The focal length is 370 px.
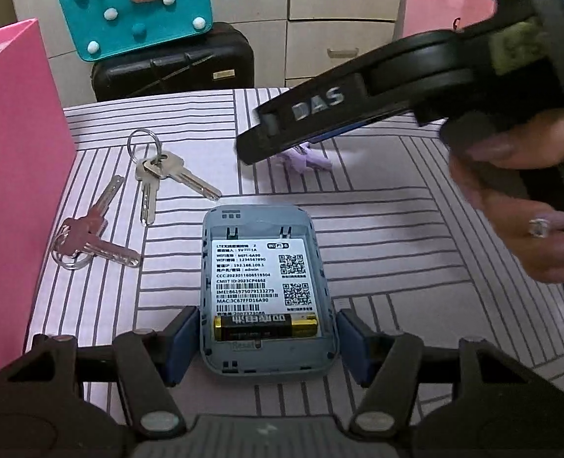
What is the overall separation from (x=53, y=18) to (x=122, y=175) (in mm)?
784

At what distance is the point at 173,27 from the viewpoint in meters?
0.653

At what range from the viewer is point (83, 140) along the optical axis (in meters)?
0.253

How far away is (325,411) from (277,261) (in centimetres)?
7.2

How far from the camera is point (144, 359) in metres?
0.083

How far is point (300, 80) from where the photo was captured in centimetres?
103.4

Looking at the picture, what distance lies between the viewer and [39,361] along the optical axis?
73 mm

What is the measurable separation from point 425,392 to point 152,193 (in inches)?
7.50

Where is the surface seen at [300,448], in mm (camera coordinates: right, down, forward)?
(3, 36, 53)

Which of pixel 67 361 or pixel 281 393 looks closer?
pixel 67 361

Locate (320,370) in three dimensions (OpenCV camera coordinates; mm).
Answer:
(16, 57, 139)

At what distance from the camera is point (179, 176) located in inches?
9.04

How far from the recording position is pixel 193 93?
303 mm

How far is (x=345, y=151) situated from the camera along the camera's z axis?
10.19 inches

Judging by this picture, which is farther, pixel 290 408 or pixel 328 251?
pixel 328 251

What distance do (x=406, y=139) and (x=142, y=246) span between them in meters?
0.211

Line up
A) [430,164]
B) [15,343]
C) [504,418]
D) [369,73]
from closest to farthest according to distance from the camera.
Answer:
[504,418], [369,73], [15,343], [430,164]
